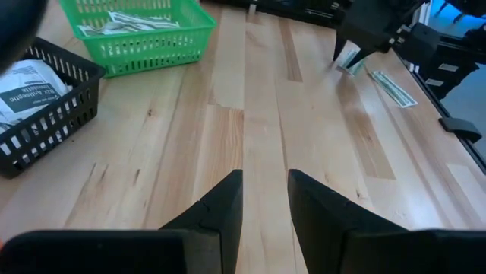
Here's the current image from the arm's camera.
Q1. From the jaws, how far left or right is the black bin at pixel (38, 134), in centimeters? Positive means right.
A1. -16.7

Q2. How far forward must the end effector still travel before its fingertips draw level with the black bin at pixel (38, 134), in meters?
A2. 0.077

